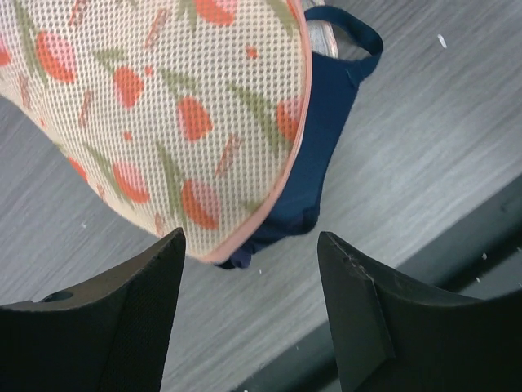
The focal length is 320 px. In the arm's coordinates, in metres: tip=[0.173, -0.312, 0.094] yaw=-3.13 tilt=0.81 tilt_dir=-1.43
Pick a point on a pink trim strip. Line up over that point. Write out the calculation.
Pink trim strip: at (245, 230)
Going straight down, the gripper lands at: (260, 229)
Gap right in the picture ~ -0.007 m
Gap up in the picture ~ -0.001 m
Picture right, in the arm's axes = (cos(yaw), sin(yaw)) = (cos(-3.13), sin(-3.13)) = (-1.000, -0.012)
Picture up, in the arm's axes = (-sin(yaw), cos(yaw)) = (0.012, -1.000)
Move = gap right * picture right + gap up * picture up = -0.007 * (-1.000, -0.012) + (-0.001) * (0.012, -1.000) = (0.007, 0.001) m
Goal = tip + move = (0.173, -0.312) + (0.007, 0.001) = (0.180, -0.311) m
Length of the move = sqrt(0.007**2 + 0.001**2) = 0.007 m
Lined up to begin with (within 0.02 m)? 0.007 < 0.02, so yes
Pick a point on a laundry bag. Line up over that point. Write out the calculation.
Laundry bag: at (183, 106)
Going straight down, the gripper lands at: (260, 229)
Gap right in the picture ~ -0.038 m
Gap up in the picture ~ 0.063 m
Picture right, in the arm's axes = (cos(yaw), sin(yaw)) = (cos(-3.13), sin(-3.13)) = (-1.000, -0.012)
Picture up, in the arm's axes = (-sin(yaw), cos(yaw)) = (0.012, -1.000)
Move = gap right * picture right + gap up * picture up = -0.038 * (-1.000, -0.012) + 0.063 * (0.012, -1.000) = (0.039, -0.063) m
Goal = tip + move = (0.173, -0.312) + (0.039, -0.063) = (0.212, -0.375) m
Length of the move = sqrt(0.039**2 + (-0.063)**2) = 0.074 m
Lined up to begin with (within 0.02 m)? 0.074 >= 0.02, so no
